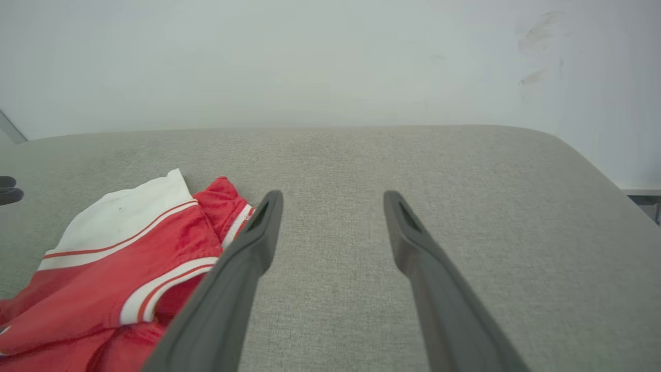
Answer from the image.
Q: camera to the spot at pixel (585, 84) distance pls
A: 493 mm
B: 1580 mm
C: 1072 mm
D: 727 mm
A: A
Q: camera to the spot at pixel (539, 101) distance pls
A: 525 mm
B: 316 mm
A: A
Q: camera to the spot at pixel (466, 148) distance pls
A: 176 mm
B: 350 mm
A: B
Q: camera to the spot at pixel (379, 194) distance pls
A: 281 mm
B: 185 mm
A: A
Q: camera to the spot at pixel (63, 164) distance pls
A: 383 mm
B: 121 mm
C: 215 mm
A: A
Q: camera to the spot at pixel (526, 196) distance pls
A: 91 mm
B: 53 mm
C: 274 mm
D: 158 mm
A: C
